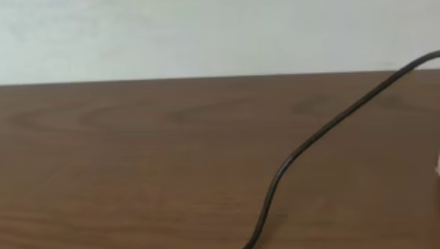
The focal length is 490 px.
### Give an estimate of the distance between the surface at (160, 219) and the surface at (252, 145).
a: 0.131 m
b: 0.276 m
a: 0.131 m

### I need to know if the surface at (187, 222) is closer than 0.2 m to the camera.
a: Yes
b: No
b: No

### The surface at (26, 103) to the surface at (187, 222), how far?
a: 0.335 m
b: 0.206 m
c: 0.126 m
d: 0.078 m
a: 0.335 m

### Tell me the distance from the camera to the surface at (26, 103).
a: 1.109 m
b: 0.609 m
b: 0.609 m

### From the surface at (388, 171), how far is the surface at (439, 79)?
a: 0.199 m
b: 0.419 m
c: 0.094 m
a: 0.199 m

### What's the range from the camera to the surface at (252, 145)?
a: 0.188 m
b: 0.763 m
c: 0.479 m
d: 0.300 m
c: 0.479 m

